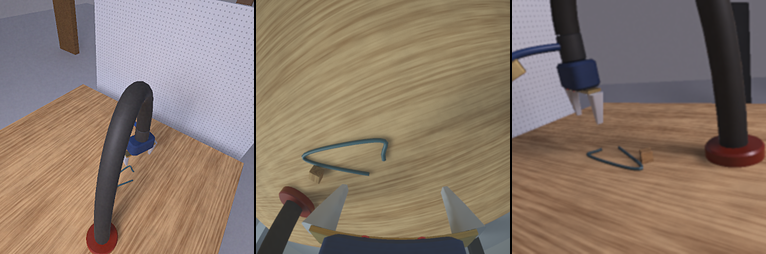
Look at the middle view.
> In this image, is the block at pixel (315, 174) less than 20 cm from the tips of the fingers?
Yes.
